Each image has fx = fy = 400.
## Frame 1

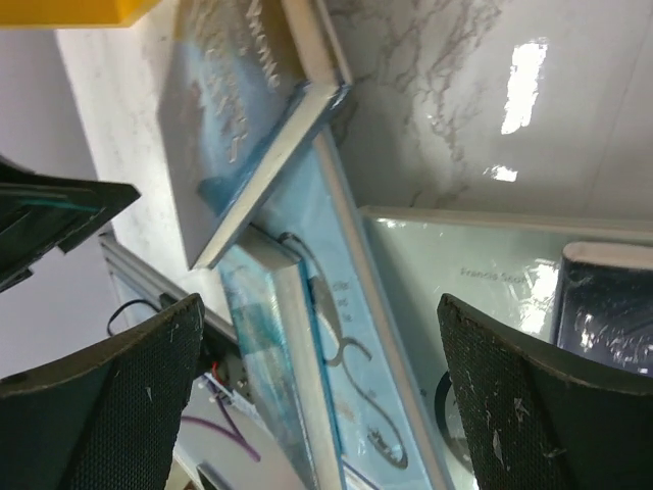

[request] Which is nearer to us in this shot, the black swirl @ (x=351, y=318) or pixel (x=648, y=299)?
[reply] pixel (x=648, y=299)
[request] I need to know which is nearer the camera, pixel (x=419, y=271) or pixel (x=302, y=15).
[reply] pixel (x=302, y=15)
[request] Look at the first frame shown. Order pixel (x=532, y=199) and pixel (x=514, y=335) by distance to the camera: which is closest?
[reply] pixel (x=514, y=335)
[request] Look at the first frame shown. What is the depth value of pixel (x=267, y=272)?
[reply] roughly 227 millimeters
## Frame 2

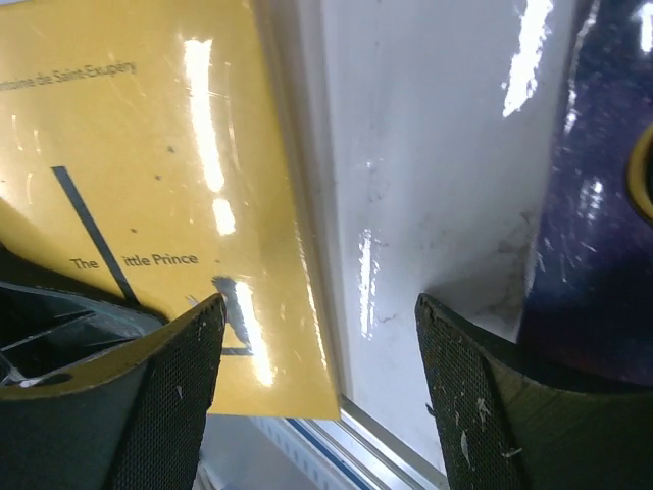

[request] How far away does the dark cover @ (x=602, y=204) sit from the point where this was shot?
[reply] roughly 75 millimeters
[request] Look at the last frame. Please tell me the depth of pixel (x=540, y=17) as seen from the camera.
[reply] roughly 86 millimeters
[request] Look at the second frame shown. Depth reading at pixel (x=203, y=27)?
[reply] roughly 121 millimeters
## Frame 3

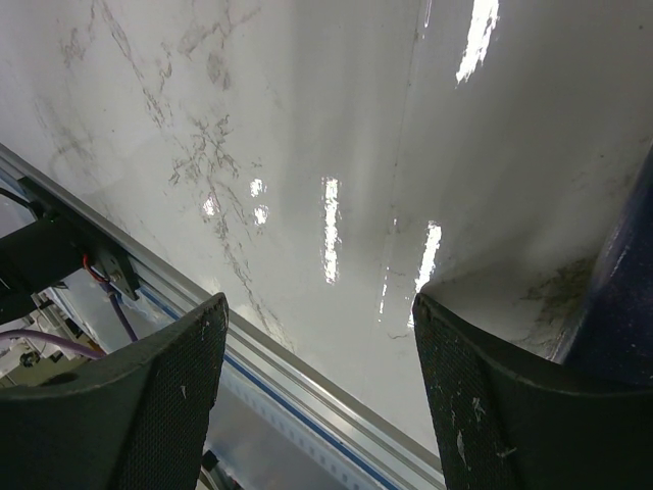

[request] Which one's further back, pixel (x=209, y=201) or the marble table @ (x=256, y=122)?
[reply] pixel (x=209, y=201)
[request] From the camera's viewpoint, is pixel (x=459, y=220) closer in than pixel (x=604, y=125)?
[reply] nope
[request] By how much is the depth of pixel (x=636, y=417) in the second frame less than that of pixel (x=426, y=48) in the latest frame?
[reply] 50 millimeters
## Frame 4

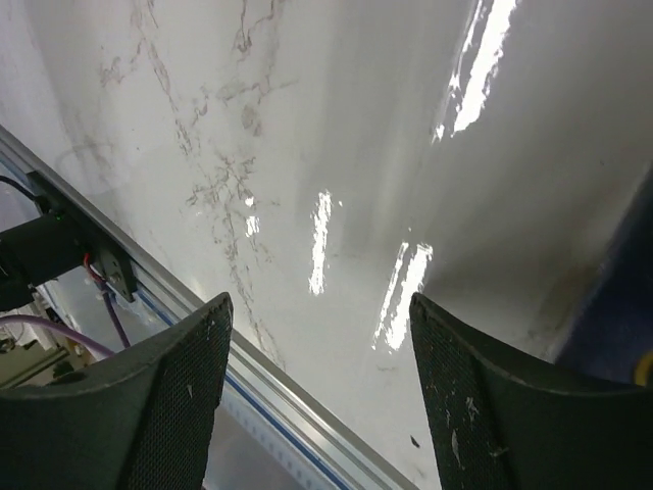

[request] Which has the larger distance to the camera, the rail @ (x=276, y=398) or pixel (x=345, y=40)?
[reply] the rail @ (x=276, y=398)
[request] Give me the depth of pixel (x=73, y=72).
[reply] roughly 265 millimeters
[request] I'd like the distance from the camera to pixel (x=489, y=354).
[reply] roughly 88 millimeters
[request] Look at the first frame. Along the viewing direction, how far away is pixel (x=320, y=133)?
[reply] roughly 186 millimeters
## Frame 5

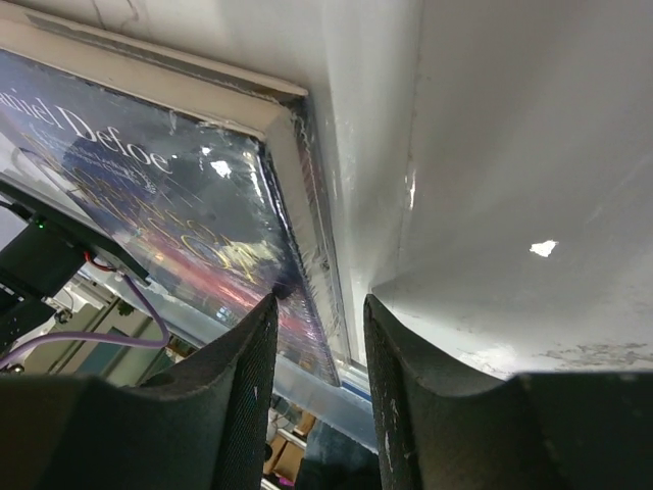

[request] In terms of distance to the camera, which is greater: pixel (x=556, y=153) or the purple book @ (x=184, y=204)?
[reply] the purple book @ (x=184, y=204)
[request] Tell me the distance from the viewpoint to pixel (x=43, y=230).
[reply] roughly 381 millimeters
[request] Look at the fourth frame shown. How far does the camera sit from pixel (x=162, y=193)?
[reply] roughly 263 millimeters
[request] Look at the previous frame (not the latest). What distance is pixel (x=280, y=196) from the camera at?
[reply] roughly 181 millimeters
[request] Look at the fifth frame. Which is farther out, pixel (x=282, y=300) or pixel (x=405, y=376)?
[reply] pixel (x=282, y=300)
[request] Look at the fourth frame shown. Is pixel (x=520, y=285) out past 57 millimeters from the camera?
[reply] yep
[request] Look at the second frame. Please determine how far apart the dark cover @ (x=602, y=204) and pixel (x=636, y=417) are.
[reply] roughly 43 millimeters
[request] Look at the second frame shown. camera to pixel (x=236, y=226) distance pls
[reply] roughly 160 millimeters
